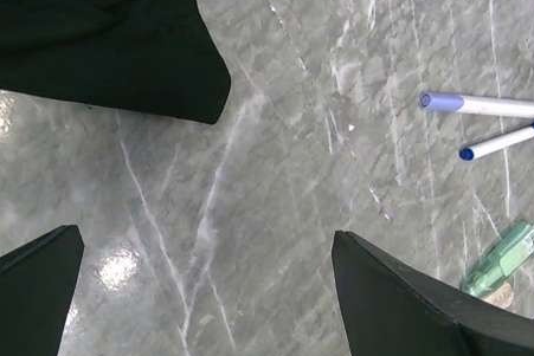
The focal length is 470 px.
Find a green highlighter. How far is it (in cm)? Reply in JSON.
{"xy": [522, 240], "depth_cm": 37.0}
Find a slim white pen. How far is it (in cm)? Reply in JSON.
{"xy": [432, 101], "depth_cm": 32.3}
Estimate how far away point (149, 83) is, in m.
0.250
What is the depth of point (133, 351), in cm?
27.7
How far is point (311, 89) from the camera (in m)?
0.298
